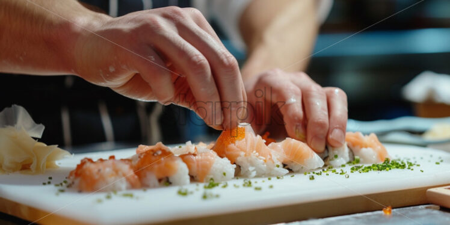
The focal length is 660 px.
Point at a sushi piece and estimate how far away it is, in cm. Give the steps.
Location: (248, 152)
Endpoints: (220, 134), (283, 174)
Apparent size = √((283 − 220)² + (174 − 134)²) = 75 px
True size ≈ 4.8 cm
Depth = focal length × true size ÷ apparent size = 660 × 4.8 ÷ 75 = 42.2 cm
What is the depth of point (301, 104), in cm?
47.9
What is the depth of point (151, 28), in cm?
38.4
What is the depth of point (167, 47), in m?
0.384
